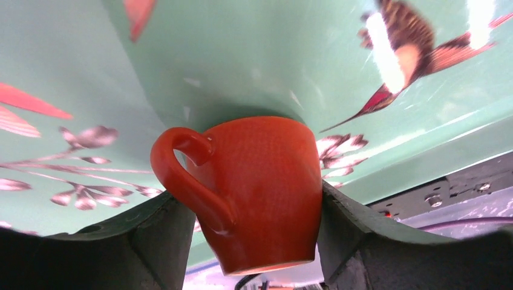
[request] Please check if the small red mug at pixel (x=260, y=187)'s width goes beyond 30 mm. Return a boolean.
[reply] true
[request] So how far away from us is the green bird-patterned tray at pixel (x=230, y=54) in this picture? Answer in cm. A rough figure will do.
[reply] 9 cm
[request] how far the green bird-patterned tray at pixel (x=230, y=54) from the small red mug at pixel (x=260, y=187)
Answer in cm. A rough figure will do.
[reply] 5 cm
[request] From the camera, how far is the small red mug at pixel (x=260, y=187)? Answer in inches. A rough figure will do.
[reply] 4 in
